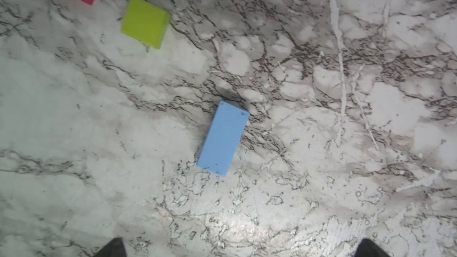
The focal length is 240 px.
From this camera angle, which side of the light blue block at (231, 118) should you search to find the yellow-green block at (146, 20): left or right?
Left
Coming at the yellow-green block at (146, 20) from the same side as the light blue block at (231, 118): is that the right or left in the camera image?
Right
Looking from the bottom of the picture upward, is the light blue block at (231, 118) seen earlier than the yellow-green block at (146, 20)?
Yes
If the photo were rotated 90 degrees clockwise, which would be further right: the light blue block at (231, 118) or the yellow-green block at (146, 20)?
The yellow-green block
